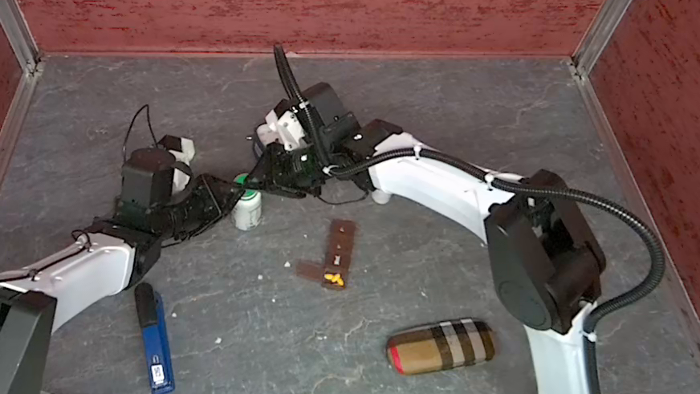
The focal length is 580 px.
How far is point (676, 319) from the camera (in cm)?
89.9
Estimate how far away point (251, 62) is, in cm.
124.1
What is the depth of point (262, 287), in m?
0.923
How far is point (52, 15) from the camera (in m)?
1.196
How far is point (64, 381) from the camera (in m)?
0.833
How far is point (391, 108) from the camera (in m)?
1.156
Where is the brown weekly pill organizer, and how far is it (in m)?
(333, 273), 0.926 m
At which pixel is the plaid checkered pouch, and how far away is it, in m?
(430, 347), 0.831 m
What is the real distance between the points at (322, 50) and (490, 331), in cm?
65.6
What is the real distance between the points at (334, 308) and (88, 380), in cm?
37.5
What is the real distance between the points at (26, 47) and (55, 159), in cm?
30.3
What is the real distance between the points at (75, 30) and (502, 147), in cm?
89.4
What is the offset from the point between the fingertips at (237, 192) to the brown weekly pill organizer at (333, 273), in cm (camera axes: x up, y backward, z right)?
-13.1, -1.4, 15.3
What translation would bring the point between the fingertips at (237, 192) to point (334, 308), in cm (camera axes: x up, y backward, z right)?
-18.0, 0.7, 15.2
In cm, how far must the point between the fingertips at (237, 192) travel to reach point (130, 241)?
26.9
